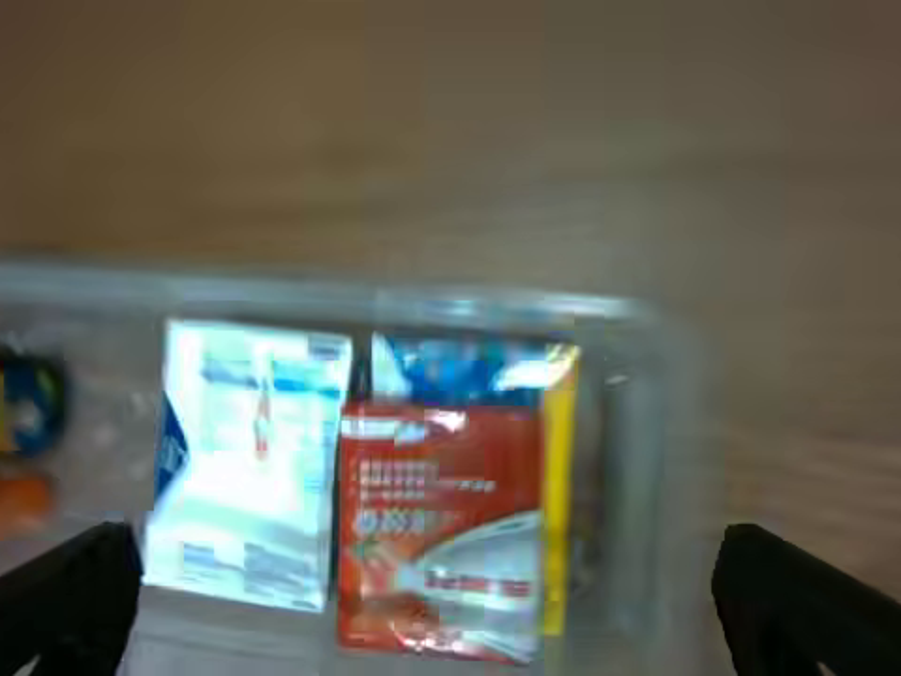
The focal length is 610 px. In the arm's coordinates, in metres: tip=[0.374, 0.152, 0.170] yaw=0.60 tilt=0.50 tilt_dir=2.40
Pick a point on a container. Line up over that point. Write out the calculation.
Container: pixel (83, 316)
Going straight down, the gripper lands at: (460, 459)
Offset right in the picture ≈ -0.193 m
Offset up in the picture ≈ 0.056 m
Picture right, in the arm's axes = (cos(yaw), sin(yaw)) = (cos(0.60), sin(0.60)) = (0.825, 0.565)
Picture up, in the arm's axes = (-sin(yaw), cos(yaw)) = (-0.565, 0.825)
Move = offset right · picture right + offset up · picture up = -0.193 · (0.825, 0.565) + 0.056 · (-0.565, 0.825) = (-0.191, -0.063) m
Target = tip + move = (0.374, 0.152) + (-0.191, -0.063) = (0.183, 0.089) m
Length of the move = √((-0.191)² + (-0.063)²) = 0.201 m
Lined up to begin with (within 0.02 m)? 0.201 ≥ 0.02, so no
